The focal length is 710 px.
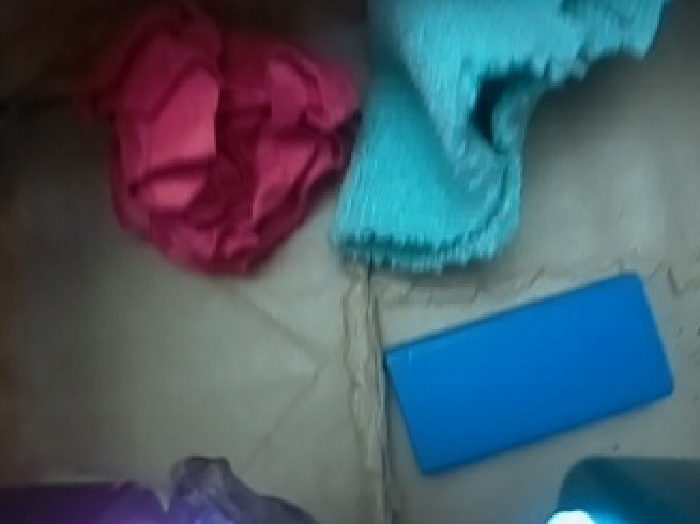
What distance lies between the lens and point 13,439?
176 millimetres

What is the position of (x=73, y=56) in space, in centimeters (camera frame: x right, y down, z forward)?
(-6.7, -5.0, 17.0)

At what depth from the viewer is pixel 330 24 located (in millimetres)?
182

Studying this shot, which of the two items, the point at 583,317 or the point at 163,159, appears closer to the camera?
the point at 163,159

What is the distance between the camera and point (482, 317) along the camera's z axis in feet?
0.539

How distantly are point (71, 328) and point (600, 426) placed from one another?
0.449ft

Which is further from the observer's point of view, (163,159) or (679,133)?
(679,133)

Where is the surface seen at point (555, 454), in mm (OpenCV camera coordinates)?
(51, 47, 173)

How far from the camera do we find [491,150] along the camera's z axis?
0.452ft

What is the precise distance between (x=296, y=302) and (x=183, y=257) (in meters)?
0.030

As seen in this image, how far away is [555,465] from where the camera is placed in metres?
0.173

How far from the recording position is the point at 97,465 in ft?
0.584

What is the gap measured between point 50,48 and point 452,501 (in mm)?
145

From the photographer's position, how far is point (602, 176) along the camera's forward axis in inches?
7.10

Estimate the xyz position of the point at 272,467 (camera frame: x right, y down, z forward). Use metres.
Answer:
(-0.019, 0.051, 0.174)

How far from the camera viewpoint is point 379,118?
16.0cm

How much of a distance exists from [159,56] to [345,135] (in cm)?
4.9

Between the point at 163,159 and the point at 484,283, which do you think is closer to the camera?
the point at 163,159

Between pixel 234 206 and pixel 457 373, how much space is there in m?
0.063

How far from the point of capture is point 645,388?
15.9 centimetres

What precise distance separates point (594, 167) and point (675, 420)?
0.066m
